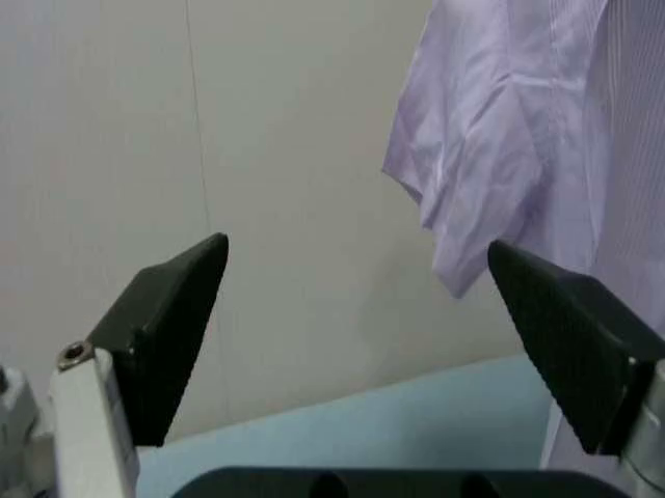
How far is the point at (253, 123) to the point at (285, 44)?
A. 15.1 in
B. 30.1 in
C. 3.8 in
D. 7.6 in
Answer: C
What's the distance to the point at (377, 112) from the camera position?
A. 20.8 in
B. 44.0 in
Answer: A
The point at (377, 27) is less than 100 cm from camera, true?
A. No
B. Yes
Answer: B
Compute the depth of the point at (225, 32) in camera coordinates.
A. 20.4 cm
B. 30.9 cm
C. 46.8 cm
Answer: C
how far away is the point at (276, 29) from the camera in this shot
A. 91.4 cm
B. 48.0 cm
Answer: B
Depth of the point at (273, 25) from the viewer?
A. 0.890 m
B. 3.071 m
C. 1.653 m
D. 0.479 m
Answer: D
